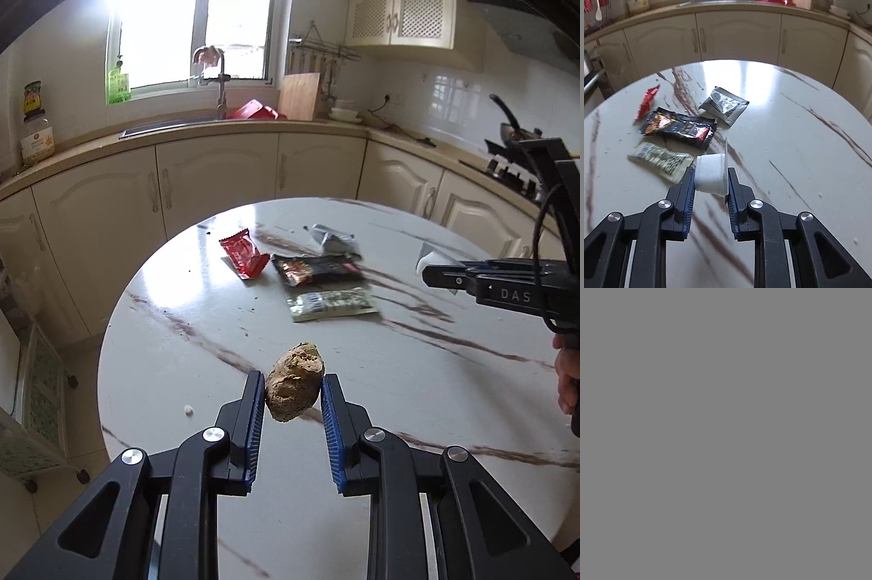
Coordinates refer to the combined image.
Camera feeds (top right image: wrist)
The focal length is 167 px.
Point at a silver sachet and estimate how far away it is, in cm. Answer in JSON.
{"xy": [723, 104], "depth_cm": 21.9}
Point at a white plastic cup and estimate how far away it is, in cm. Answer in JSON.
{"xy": [710, 177], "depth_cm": 10.0}
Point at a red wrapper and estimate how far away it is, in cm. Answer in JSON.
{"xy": [646, 101], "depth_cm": 23.5}
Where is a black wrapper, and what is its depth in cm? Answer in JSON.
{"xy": [681, 127], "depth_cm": 20.4}
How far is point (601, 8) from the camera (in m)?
0.714
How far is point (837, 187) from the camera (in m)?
0.133
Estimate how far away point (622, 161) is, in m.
0.185
